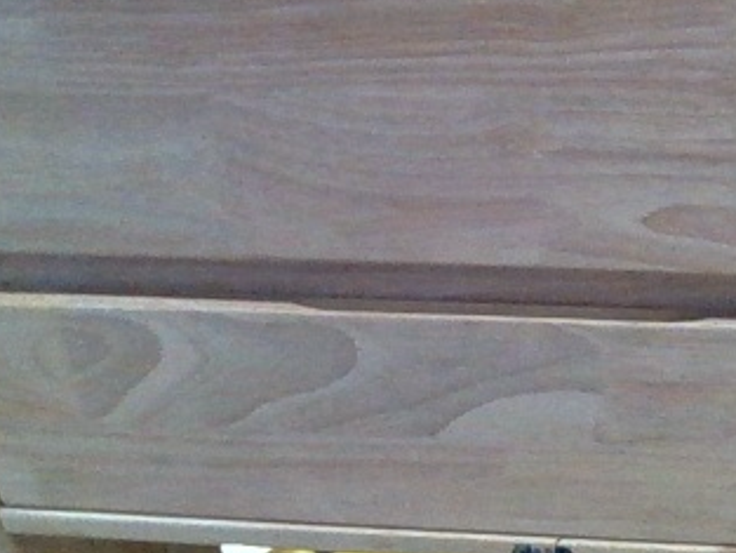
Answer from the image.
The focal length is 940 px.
(1) How far is it from the shelf at (506, 123) over to pixel (612, 464), in centimeters? Number only.
Solution: 18.0
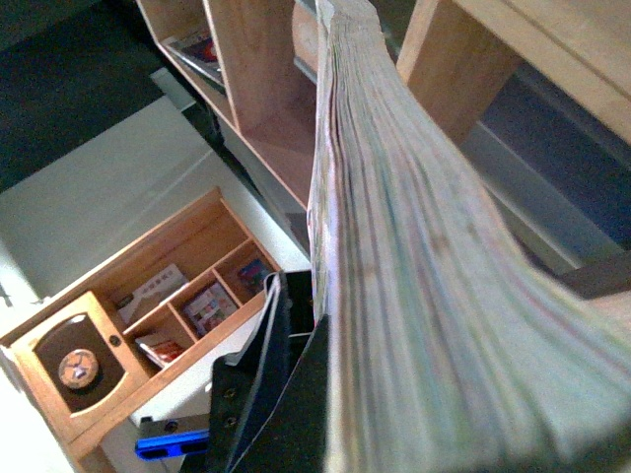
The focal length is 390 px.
(2) How far is it from pixel (536, 397) over to pixel (199, 284), in centimeters? Number only.
Solution: 165.2
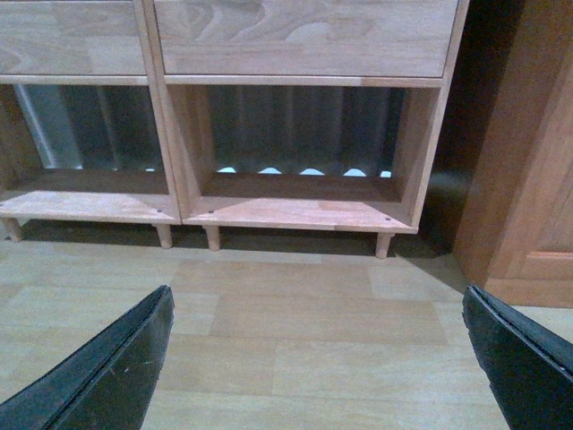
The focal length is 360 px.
(3) How far is it from pixel (381, 397) over to the cabinet at (524, 144), in centimeters? Number only.
Solution: 54.5
